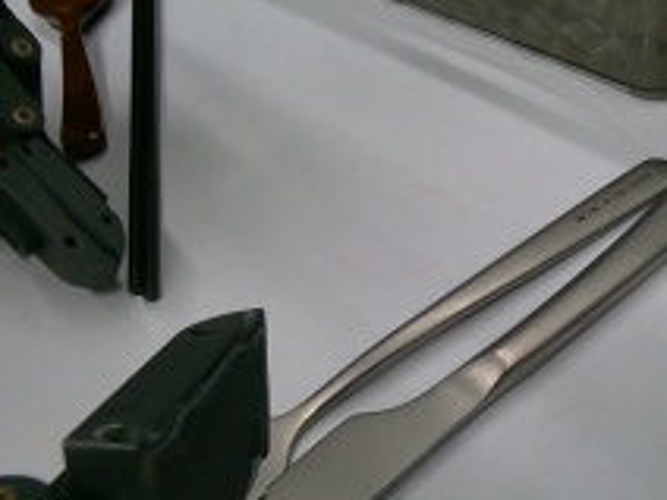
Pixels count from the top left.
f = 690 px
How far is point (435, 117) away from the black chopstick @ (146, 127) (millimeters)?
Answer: 113
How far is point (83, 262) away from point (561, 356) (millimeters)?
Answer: 129
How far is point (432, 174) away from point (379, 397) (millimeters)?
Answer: 83
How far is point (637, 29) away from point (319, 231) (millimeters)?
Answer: 117
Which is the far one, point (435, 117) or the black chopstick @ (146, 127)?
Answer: black chopstick @ (146, 127)
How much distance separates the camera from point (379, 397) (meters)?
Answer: 0.164
